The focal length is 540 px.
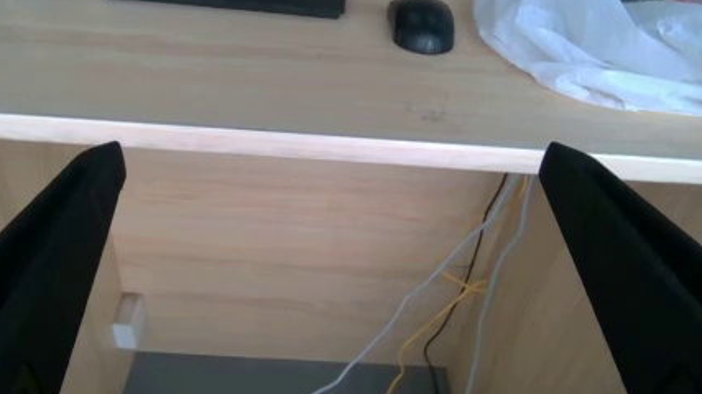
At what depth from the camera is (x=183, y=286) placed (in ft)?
3.651

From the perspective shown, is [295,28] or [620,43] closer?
[620,43]

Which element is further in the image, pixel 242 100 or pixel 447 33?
pixel 447 33

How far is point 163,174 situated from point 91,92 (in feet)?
1.965

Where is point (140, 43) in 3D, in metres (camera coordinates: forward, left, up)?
(0.408, 0.165, 0.120)

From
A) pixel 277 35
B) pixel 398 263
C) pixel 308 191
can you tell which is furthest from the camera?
pixel 398 263

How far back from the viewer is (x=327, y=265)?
1077 mm

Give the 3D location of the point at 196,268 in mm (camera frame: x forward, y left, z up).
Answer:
(1077, 312, -145)

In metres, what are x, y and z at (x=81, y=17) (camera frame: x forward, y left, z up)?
(0.435, 0.229, 0.153)

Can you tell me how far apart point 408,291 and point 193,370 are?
52.4cm

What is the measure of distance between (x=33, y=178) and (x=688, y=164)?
26.74 inches

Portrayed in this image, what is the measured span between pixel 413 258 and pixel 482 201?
18.0 centimetres

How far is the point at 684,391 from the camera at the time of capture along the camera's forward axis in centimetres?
8.7

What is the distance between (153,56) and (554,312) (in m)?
0.699

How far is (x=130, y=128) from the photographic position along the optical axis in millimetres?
320

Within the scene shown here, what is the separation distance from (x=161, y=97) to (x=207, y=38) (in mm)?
104

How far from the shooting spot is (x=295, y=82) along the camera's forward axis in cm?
38.7

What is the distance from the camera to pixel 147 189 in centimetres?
94.2

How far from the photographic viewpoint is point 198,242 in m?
1.033

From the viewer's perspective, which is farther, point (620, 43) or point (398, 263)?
point (398, 263)

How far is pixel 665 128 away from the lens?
0.393m

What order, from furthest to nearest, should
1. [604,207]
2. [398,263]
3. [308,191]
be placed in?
1. [398,263]
2. [308,191]
3. [604,207]

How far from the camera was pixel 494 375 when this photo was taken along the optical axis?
104.7cm
